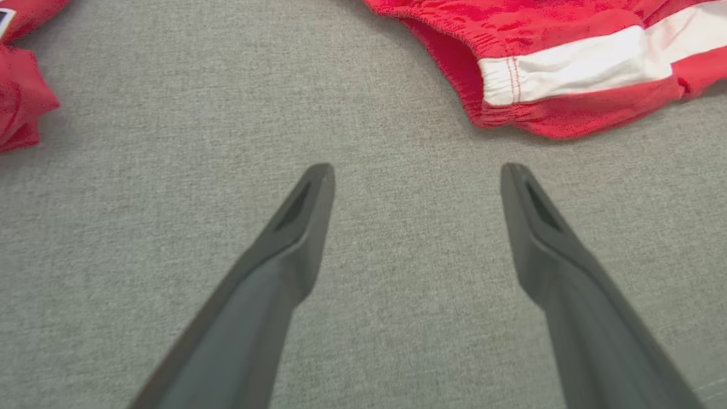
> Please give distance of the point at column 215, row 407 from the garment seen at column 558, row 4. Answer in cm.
28.7
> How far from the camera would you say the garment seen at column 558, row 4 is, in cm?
25.0
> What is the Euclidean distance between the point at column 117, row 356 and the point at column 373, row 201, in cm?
11.9
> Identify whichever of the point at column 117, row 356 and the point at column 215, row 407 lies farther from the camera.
point at column 117, row 356
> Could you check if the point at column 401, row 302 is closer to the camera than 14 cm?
no
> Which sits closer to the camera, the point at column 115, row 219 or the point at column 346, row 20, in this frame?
point at column 115, row 219
